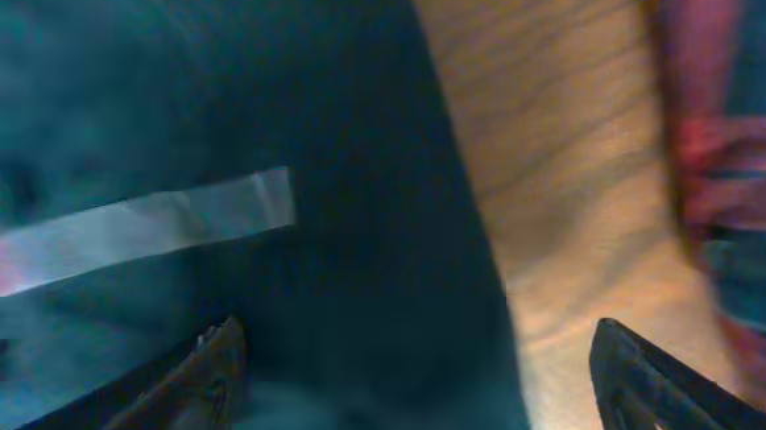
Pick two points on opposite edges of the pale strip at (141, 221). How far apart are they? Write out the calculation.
Physical span ≈ 1.7 cm
Edge pixels: (135, 198), (150, 256)
Apparent span = √((150 − 135)² + (256 − 198)²) = 60 px
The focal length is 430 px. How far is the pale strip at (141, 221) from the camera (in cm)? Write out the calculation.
Depth = focal length × physical span / apparent span = 430 × 1.7 / 60 = 12.2 cm
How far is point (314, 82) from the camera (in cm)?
12.3
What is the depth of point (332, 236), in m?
0.125
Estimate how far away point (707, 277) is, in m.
0.130
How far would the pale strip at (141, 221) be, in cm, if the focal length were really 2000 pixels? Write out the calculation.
Depth = focal length × physical span / apparent span = 2000 × 1.7 / 60 = 56.7 cm
